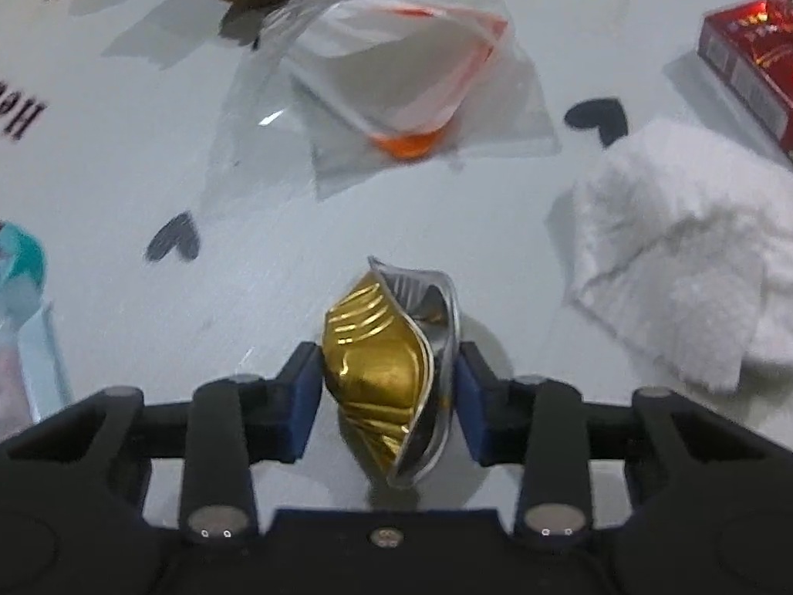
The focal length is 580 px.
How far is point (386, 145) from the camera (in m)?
0.228
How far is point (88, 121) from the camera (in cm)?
27.9
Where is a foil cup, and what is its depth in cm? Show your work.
Position in the image: (393, 335)
Opposite edges: (378, 469), (398, 267)
Size in pixels = sqrt((398 - 378)**2 + (469 - 267)**2) = 203 px
Physical size ~ 5.2 cm
Depth = focal length * physical size / size in pixels = 580 * 5.2 / 203 = 14.9 cm
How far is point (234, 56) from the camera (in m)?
0.281
